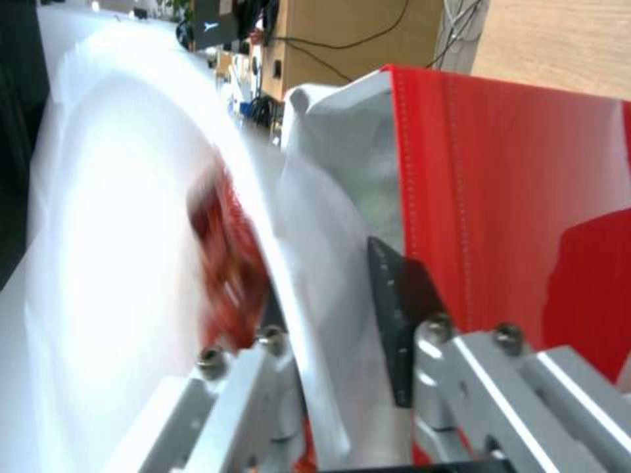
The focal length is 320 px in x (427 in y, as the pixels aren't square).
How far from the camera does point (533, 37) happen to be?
0.407m

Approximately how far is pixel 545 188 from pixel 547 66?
0.296 metres

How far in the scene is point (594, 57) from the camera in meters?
0.340

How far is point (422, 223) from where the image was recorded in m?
0.154

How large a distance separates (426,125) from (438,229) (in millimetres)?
38

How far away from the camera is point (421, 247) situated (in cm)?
15.1

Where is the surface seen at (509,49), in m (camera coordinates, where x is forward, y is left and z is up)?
(0.438, -0.268, 0.195)

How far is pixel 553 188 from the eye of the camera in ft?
0.594

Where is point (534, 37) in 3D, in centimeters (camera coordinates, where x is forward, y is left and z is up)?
(40.6, -28.1, 19.3)

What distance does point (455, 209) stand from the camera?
0.161m

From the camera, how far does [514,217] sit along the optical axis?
172 millimetres

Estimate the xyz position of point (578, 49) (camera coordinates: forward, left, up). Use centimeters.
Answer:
(35.6, -29.6, 15.9)

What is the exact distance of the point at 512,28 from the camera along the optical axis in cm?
43.4

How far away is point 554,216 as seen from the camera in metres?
0.179
